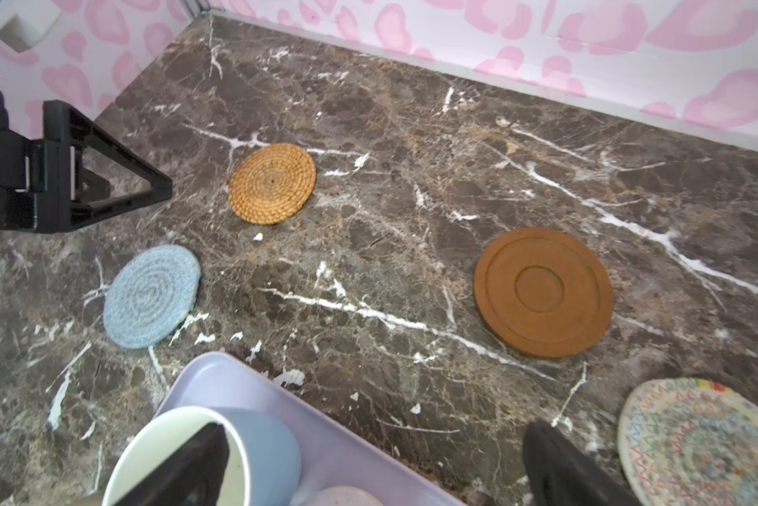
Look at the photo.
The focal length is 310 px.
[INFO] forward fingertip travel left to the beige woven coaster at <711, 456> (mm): 68
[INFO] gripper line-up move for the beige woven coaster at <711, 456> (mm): 233 right, 118 down
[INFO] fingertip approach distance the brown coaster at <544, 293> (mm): 162
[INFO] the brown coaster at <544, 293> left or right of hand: right
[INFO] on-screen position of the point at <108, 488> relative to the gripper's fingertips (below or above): below
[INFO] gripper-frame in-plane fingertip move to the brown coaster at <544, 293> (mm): 150 right, 54 down
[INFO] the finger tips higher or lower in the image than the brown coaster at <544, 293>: lower
